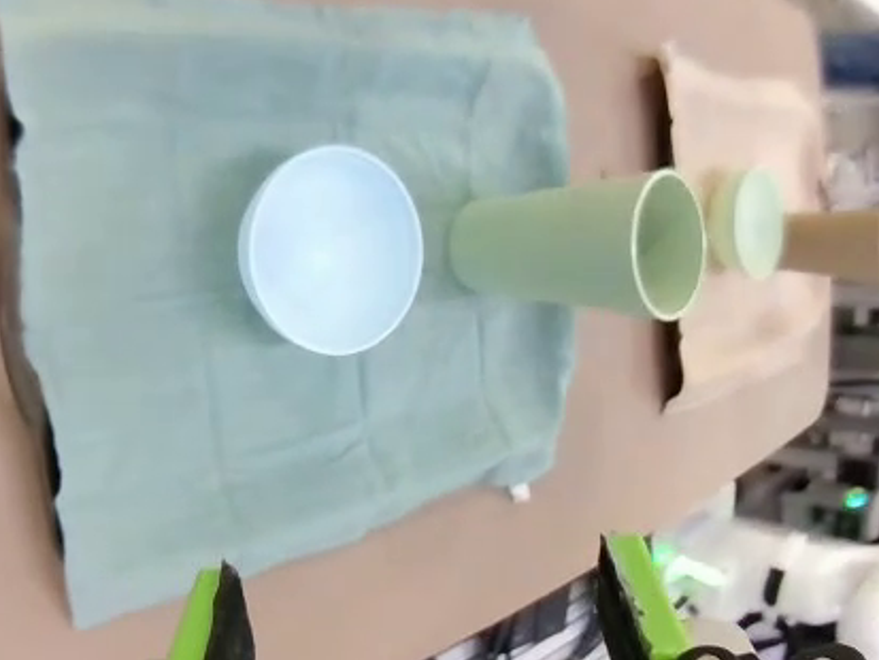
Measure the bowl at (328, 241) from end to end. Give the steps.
Physical size ≈ 12.0 cm
Edge pixels: (330, 145), (330, 354)
Apparent size = 354 − 145 = 209 px
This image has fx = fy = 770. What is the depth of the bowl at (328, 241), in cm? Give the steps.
Depth = focal length × physical size ÷ apparent size = 770 × 12.0 ÷ 209 = 44.2 cm
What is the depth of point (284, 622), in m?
0.51
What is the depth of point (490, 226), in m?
0.51
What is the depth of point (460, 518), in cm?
62.7
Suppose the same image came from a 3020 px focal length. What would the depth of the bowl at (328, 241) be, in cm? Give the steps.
Depth = focal length × physical size ÷ apparent size = 3020 × 12.0 ÷ 209 = 173.4 cm
